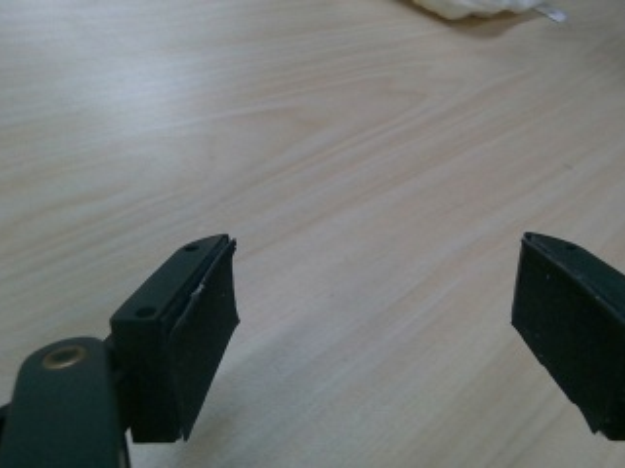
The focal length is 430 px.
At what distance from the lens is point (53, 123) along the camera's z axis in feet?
0.609

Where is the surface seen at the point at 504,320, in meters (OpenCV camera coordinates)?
(0.079, 0.036, 0.169)

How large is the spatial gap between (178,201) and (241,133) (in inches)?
2.00

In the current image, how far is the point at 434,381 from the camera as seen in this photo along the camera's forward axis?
148 millimetres

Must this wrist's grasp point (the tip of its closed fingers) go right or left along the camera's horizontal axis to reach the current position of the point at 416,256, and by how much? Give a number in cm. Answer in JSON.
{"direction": "right", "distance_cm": 3.0}

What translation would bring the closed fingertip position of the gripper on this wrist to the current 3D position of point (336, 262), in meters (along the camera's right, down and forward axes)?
(-0.005, 0.004, 0.058)

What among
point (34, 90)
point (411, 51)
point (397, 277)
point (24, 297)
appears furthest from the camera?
point (411, 51)

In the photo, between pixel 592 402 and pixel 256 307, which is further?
pixel 256 307

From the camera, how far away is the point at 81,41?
0.222 meters

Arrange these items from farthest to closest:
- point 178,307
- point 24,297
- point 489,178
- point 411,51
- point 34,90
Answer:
point 411,51 → point 489,178 → point 34,90 → point 24,297 → point 178,307

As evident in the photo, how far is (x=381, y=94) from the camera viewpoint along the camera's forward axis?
24.7 cm

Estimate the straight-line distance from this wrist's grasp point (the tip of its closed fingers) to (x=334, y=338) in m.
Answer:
0.049

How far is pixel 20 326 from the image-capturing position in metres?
0.135

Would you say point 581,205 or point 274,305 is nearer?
point 274,305

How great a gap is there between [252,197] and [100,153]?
66 mm

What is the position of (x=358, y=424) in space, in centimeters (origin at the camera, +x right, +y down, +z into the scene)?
(1.5, 6.1, 13.5)

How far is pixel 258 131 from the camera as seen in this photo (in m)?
0.207

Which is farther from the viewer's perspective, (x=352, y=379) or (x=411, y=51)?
(x=411, y=51)

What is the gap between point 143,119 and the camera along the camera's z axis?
0.197 meters

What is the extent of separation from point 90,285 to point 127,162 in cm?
5.8

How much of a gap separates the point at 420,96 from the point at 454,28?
0.370 feet

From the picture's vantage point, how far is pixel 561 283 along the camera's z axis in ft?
0.263

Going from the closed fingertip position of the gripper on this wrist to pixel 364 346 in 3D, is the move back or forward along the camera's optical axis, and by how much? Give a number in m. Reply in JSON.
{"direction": "forward", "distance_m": 0.039}

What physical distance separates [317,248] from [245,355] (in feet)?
0.172

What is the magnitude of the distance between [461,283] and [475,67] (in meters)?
0.189

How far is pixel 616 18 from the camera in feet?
1.387

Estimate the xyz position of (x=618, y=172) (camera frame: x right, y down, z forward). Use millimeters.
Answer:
(188, -38, 249)
